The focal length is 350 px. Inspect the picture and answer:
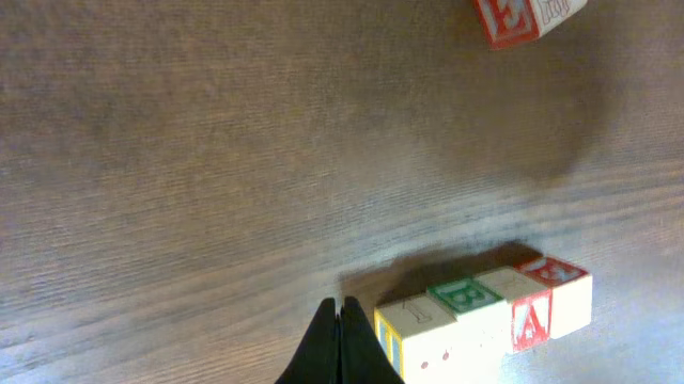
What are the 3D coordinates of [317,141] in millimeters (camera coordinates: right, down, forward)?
(-11, -22, 152)

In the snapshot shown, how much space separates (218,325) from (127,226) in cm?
5.7

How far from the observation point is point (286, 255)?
0.16 metres

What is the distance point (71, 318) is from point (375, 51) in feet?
0.54

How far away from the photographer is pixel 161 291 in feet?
0.46

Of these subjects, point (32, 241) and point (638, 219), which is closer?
point (32, 241)

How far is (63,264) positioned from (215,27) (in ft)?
0.34

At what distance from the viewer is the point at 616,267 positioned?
24.6cm

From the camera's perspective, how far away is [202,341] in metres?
0.15

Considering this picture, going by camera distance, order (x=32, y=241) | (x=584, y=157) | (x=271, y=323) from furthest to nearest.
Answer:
(x=584, y=157), (x=271, y=323), (x=32, y=241)

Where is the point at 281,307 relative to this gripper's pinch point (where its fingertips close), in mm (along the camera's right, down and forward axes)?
(-28, 20, 66)

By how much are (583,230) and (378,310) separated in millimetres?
151

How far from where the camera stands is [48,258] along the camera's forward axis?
125mm

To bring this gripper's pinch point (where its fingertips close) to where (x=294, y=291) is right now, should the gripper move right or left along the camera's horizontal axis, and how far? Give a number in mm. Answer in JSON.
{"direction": "left", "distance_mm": 22}

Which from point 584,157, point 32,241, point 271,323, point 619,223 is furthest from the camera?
point 619,223

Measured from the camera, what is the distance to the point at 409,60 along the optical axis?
0.16m

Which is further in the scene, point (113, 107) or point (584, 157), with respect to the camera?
point (584, 157)

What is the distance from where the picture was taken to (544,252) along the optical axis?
216mm

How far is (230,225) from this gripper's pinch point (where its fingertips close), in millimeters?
71

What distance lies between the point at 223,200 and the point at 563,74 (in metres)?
0.19

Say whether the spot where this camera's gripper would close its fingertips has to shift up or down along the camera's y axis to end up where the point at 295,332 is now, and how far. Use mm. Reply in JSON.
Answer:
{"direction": "down", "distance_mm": 33}

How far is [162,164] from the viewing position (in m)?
0.13

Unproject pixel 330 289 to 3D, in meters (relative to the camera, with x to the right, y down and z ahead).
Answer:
(-0.006, 0.047, 0.168)

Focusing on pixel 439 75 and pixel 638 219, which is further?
pixel 638 219

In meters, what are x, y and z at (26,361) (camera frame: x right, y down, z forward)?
(-0.119, 0.063, 0.129)

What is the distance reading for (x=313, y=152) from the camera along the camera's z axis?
152 mm
